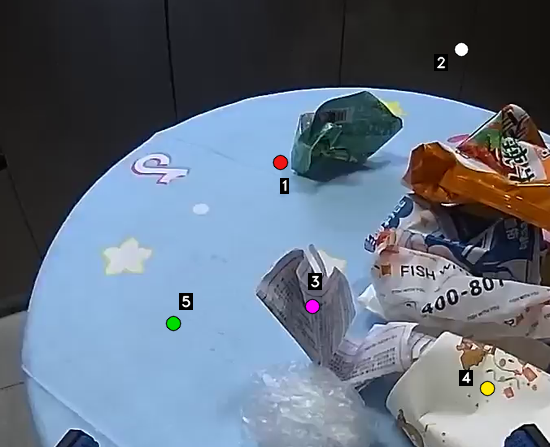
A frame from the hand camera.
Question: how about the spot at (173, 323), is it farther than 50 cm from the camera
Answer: no

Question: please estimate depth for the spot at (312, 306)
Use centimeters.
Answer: 23.0 cm

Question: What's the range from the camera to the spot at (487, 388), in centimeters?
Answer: 21.1 cm

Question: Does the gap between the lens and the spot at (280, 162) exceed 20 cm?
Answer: yes

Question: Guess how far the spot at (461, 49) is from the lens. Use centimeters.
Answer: 104.9 cm

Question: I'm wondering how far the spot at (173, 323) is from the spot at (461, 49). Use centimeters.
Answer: 100.9 cm

